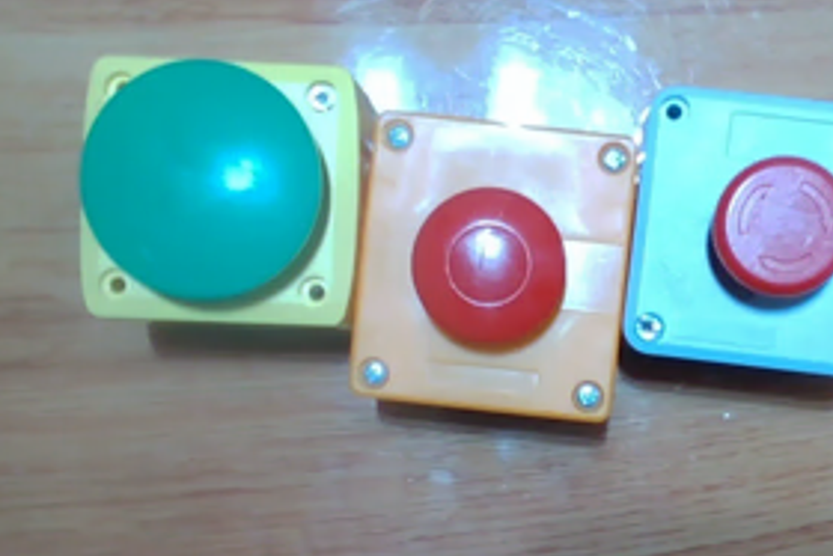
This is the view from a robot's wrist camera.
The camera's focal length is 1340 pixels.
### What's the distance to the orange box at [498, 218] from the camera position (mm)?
Approximately 342 mm.

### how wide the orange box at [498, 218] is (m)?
Something like 0.071 m.

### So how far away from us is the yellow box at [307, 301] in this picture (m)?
About 0.363 m.

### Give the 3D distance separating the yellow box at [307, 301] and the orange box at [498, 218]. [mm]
Roughly 59 mm.

